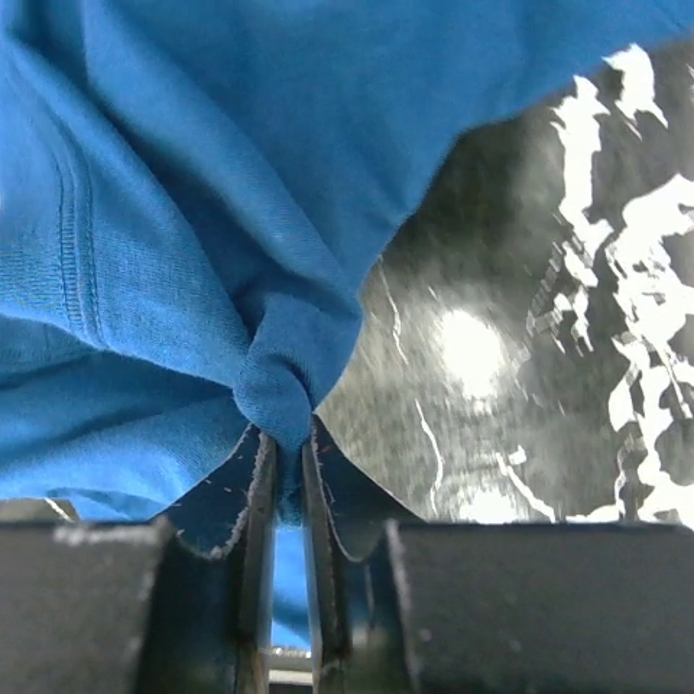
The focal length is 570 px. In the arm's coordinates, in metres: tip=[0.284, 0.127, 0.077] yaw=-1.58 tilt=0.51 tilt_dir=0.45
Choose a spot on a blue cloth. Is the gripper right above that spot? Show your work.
Blue cloth: at (210, 165)
Going straight down, the gripper lands at: (335, 331)
Error right in the picture ~ -0.033 m
Error up in the picture ~ 0.063 m
Picture right, in the arm's axes = (cos(yaw), sin(yaw)) = (cos(-1.58), sin(-1.58)) = (-0.009, -1.000)
Picture up, in the arm's axes = (-sin(yaw), cos(yaw)) = (1.000, -0.009)
Move = error right * picture right + error up * picture up = -0.033 * (-0.009, -1.000) + 0.063 * (1.000, -0.009) = (0.063, 0.032) m
Target = tip + move = (0.284, 0.127) + (0.063, 0.032) = (0.347, 0.159) m
Distance to move = sqrt(0.063**2 + 0.032**2) = 0.071 m
Lined up (within 0.02 m)? 0.071 >= 0.02, so no
